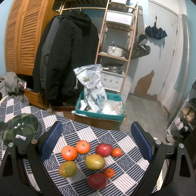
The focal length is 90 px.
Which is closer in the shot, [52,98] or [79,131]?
[79,131]

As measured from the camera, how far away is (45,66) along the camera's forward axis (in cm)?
60.0

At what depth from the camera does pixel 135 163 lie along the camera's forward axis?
12.85 inches

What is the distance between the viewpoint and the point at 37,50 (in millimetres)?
587

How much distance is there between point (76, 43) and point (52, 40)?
187mm

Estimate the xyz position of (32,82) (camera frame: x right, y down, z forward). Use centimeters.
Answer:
(-83.6, -19.2, 96.2)

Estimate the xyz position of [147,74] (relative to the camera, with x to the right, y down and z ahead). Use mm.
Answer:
(889, -420, 1473)

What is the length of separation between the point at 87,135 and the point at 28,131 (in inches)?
12.72

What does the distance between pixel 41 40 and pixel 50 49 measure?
17.4 centimetres

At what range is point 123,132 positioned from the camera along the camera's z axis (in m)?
0.462

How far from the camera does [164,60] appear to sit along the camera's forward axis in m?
1.268

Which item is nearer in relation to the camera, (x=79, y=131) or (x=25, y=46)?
(x=79, y=131)

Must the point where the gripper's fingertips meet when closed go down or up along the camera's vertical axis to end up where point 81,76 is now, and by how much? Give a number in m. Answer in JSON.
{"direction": "up", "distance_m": 0.182}

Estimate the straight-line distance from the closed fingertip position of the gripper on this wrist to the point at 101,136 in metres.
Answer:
0.341

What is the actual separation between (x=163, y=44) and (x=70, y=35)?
138.7 cm

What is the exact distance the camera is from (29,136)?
13.45 inches

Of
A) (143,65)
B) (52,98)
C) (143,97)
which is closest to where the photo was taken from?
(52,98)

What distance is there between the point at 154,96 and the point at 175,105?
0.630 metres

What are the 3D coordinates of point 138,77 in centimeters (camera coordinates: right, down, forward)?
(73.2, -36.1, 154.0)

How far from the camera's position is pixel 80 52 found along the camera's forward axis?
631 millimetres

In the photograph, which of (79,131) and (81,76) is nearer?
(79,131)

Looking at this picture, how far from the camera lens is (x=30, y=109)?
474 millimetres

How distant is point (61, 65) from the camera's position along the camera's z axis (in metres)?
0.595

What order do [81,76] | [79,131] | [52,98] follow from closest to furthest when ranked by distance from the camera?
1. [79,131]
2. [81,76]
3. [52,98]

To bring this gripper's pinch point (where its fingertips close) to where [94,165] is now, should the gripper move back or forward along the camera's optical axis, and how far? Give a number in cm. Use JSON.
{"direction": "forward", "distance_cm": 14.3}

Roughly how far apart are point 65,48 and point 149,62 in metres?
1.397

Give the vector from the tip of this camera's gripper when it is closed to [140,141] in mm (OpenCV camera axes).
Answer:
(45, 11, -46)
